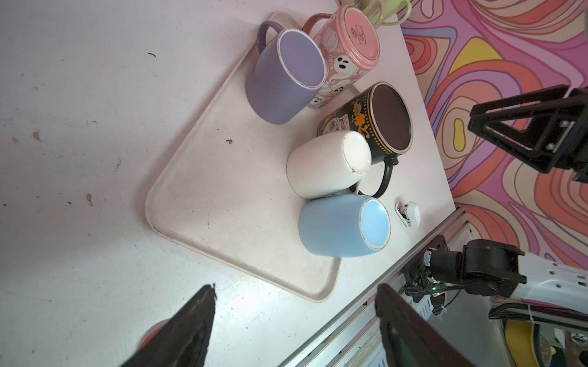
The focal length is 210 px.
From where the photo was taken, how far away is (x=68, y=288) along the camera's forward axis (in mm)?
172

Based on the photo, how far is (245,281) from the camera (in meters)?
0.25

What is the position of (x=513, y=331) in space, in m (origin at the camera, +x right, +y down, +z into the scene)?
(0.664, 0.435, 0.629)

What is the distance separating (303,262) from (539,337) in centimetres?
83.8

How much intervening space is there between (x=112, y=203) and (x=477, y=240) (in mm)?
559

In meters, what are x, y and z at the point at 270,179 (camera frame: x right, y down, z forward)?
(-0.036, -0.001, 0.293)

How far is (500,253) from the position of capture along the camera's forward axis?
1.183 feet

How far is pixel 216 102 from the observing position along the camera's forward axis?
0.885 ft

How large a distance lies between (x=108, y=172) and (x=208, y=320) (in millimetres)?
192

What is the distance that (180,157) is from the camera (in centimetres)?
23.4

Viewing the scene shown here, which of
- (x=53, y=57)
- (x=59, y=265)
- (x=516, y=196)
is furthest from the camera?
(x=516, y=196)

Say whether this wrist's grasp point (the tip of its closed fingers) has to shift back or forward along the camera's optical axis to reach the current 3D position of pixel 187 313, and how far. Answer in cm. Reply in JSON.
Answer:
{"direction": "back", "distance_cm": 1.9}

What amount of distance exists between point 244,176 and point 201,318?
20.0 centimetres

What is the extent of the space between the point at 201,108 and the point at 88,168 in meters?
0.12

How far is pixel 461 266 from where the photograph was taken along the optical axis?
1.318ft

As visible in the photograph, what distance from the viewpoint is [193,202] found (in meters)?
0.23

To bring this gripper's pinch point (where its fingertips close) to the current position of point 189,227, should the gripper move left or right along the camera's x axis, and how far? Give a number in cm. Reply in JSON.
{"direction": "left", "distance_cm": 11.6}

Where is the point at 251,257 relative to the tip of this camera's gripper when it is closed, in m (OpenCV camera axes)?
(-0.054, 0.039, 0.163)

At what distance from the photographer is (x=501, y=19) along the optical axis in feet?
1.71

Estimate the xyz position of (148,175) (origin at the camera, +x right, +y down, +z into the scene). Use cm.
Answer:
(-15.6, -0.5, 21.7)

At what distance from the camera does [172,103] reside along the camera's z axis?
0.795 feet

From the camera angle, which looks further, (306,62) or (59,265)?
(306,62)

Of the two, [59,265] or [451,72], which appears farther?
[451,72]

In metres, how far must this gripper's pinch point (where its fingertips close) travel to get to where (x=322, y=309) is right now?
0.25

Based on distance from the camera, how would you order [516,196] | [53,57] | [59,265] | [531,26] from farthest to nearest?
[516,196] → [531,26] → [53,57] → [59,265]

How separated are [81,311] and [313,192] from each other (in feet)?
0.82

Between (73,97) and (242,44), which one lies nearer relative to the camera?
(73,97)
